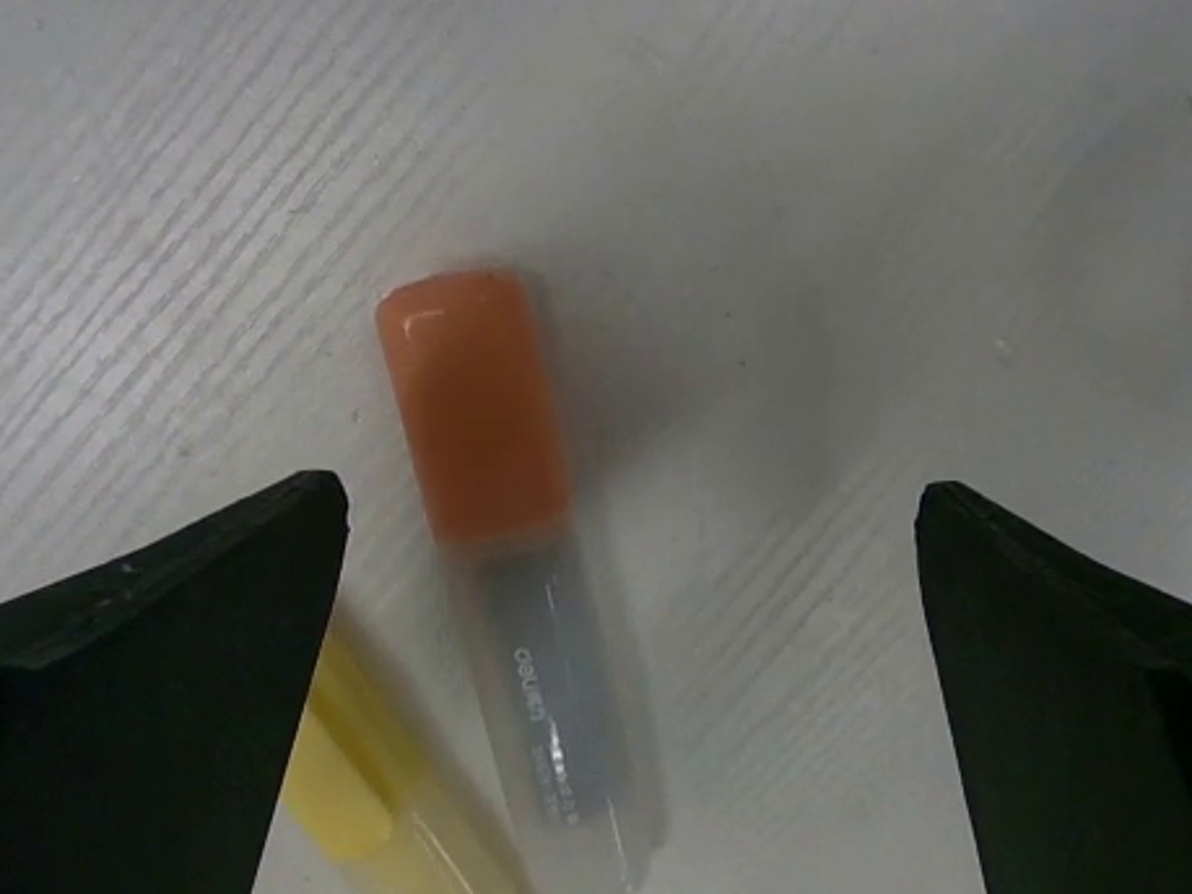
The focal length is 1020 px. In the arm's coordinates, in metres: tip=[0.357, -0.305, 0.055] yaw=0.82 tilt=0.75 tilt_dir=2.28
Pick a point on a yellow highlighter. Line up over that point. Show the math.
Yellow highlighter: at (401, 835)
Going straight down, the gripper lands at: (613, 454)
Error right in the image ≈ -0.037 m
Error up in the image ≈ -0.066 m
Image right, in the arm's axes = (cos(yaw), sin(yaw)) = (cos(0.82), sin(0.82)) = (0.682, 0.731)
Image up, in the arm's axes = (-sin(yaw), cos(yaw)) = (-0.731, 0.682)
Move = error right × image right + error up × image up = -0.037 × (0.682, 0.731) + (-0.066) × (-0.731, 0.682) = (0.023, -0.072) m
New position = tip + move = (0.357, -0.305) + (0.023, -0.072) = (0.380, -0.377) m
Distance to move = √(0.023² + (-0.072)²) = 0.076 m
Lined up already (within 0.02 m)? 0.076 ≥ 0.02, so no
